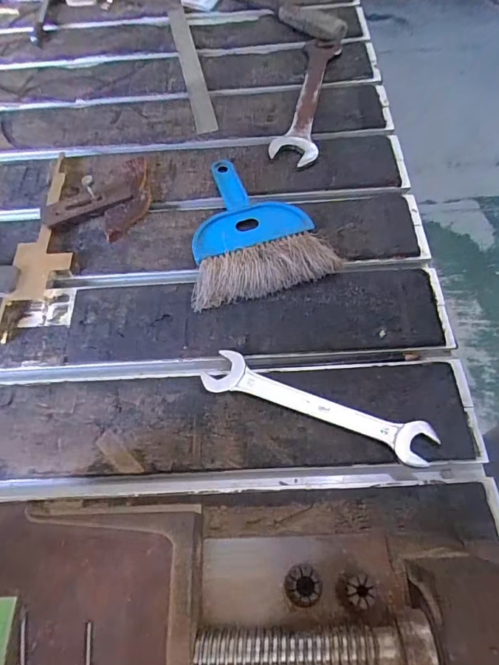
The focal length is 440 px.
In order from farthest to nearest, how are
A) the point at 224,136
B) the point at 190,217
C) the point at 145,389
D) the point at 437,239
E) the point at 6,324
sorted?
the point at 437,239
the point at 224,136
the point at 190,217
the point at 6,324
the point at 145,389

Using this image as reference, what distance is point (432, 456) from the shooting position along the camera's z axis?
1.107 ft

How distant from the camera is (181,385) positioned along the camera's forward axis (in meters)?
0.378

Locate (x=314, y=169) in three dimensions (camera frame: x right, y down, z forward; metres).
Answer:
(0.074, -0.186, 0.498)

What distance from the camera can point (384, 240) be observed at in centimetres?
44.2

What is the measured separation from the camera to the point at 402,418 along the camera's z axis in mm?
349

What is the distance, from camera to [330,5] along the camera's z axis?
67.2 centimetres

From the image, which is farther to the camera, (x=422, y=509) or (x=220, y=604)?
(x=422, y=509)

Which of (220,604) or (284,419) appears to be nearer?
(220,604)

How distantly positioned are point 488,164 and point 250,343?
158.5 centimetres

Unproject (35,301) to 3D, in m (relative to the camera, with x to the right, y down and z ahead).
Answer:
(-0.210, -0.031, 0.428)

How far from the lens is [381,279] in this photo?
0.421 metres

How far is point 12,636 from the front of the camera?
0.681ft

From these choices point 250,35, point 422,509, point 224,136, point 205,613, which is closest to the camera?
point 205,613

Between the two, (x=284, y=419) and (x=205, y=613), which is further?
(x=284, y=419)

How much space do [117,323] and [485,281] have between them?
4.012 feet

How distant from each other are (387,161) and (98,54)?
0.451m

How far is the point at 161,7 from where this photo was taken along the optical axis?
2.262ft

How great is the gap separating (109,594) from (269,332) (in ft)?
0.796

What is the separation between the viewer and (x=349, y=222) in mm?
450

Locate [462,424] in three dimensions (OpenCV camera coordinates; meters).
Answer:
(0.170, 0.073, 0.348)

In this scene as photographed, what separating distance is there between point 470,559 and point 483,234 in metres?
1.391

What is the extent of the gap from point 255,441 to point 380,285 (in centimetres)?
19.2
